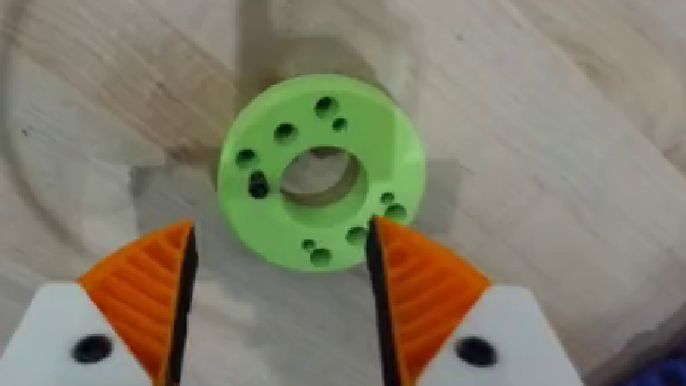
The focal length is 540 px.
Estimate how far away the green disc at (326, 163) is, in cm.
22.7
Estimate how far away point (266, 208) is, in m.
0.232
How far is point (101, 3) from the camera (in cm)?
21.1
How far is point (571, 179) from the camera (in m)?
0.258
